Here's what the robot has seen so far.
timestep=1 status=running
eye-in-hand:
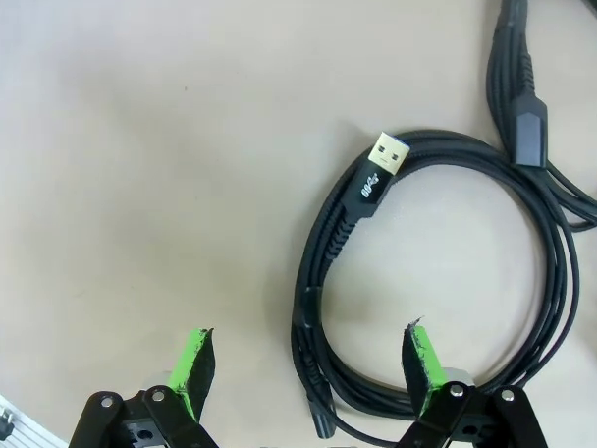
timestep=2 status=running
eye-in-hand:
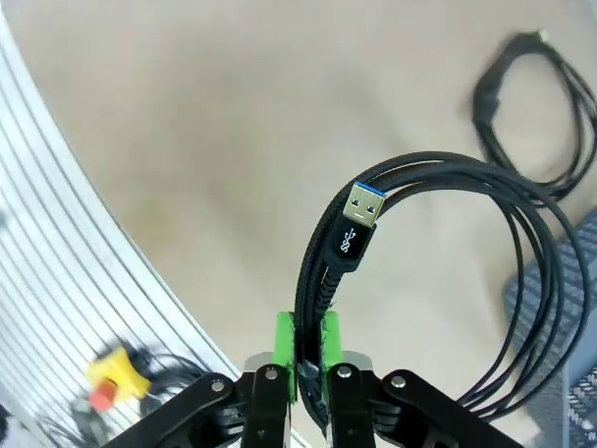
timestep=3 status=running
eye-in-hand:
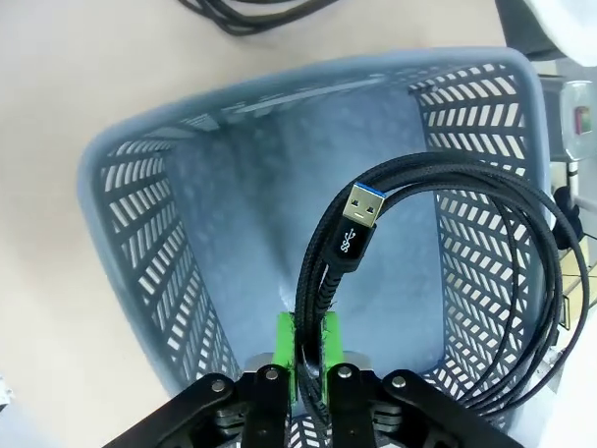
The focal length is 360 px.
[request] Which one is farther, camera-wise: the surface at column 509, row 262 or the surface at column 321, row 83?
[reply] the surface at column 509, row 262
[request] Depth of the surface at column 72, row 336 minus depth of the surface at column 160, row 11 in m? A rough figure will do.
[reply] about 0.06 meters
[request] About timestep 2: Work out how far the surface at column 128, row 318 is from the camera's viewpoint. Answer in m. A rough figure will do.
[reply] about 0.47 meters
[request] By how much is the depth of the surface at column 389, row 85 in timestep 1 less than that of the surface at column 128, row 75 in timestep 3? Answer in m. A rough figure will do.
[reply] 0.07 meters
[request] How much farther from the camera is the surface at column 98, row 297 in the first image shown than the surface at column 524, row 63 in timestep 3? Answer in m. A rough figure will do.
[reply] 0.03 meters
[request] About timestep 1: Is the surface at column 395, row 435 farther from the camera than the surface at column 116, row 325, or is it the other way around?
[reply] the surface at column 395, row 435
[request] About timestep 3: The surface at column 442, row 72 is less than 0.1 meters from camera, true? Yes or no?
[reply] no
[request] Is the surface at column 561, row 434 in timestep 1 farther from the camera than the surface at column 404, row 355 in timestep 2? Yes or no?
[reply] no
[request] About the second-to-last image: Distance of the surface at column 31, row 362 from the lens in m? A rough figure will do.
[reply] about 0.48 meters
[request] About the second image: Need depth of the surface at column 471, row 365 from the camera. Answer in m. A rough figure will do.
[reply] about 0.37 meters
